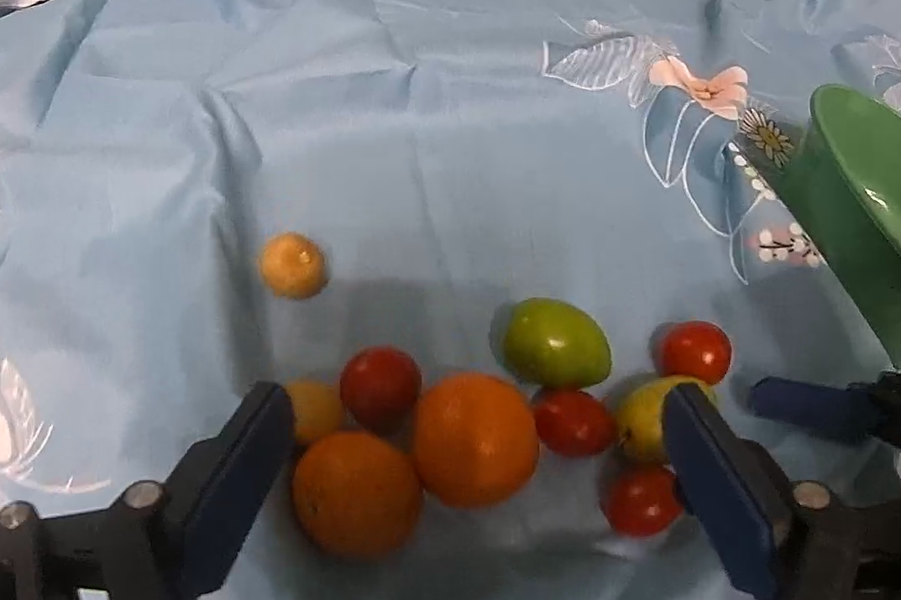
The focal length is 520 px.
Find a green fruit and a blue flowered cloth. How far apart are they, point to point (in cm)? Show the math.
Green fruit: at (555, 346), depth ≈ 18.5 cm
Blue flowered cloth: at (494, 104), depth ≈ 29.0 cm
Offset in the image plane ≈ 12.1 cm
Depth offset = 29.0 - 18.5 = 10.5 cm
Straight-line distance = √(offset in the image plane² + depth offset²) = √(12.1² + 10.5²) = 16.0 cm
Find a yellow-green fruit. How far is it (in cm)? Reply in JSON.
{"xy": [639, 414], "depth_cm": 17.2}
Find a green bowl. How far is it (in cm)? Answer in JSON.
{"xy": [877, 218], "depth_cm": 19.2}
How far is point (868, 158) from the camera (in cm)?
31.5
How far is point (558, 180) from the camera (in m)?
0.274
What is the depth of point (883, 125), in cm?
29.8
